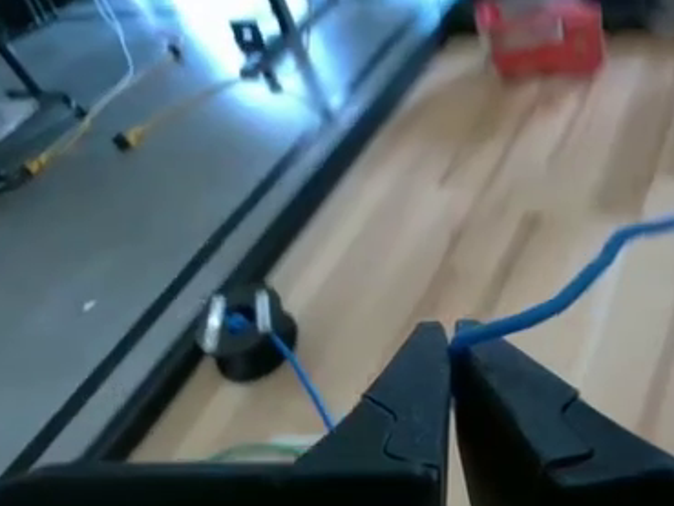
1. For the spool at (242, 347), is its width over 4 centimeters?
yes
